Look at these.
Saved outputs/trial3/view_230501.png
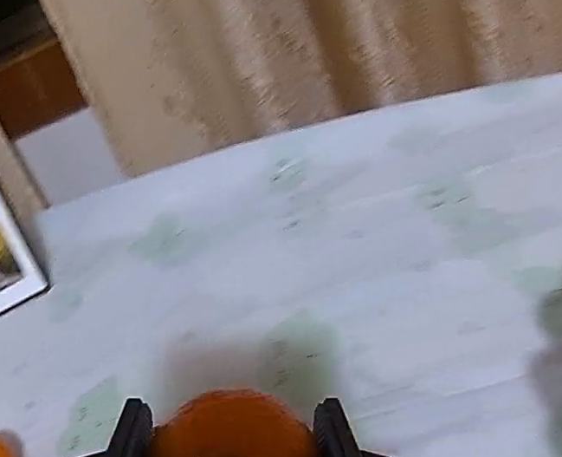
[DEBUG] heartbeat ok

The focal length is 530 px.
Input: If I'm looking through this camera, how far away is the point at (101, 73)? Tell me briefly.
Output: The point at (101, 73) sits 623mm from the camera.
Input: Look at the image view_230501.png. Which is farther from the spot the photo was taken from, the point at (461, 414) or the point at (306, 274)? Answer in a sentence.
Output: Between the point at (461, 414) and the point at (306, 274), the one lying at greater depth is the point at (306, 274).
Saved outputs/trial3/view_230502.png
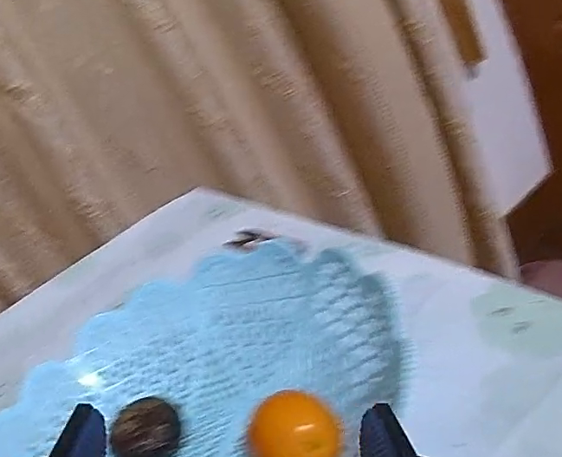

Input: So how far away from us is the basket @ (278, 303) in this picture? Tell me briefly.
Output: From the lens, the basket @ (278, 303) is about 265mm away.
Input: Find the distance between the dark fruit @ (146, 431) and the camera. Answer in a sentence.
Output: In camera coordinates, the dark fruit @ (146, 431) has a depth of 233mm.
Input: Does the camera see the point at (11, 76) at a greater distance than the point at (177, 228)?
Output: yes
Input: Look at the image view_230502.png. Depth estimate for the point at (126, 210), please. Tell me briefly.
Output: The point at (126, 210) lies at roughly 773mm from the camera.
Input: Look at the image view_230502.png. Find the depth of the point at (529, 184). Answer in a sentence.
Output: In camera coordinates, the point at (529, 184) has a depth of 1433mm.
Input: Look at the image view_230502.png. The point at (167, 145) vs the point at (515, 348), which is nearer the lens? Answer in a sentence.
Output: In the depth comparison of the point at (167, 145) and the point at (515, 348), the closer one is the point at (515, 348).
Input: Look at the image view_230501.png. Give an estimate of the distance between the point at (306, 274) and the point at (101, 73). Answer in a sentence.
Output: Between the point at (306, 274) and the point at (101, 73), the distance is 437mm.
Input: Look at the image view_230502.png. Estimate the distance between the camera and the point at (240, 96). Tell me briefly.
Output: The point at (240, 96) is at a depth of 849mm.
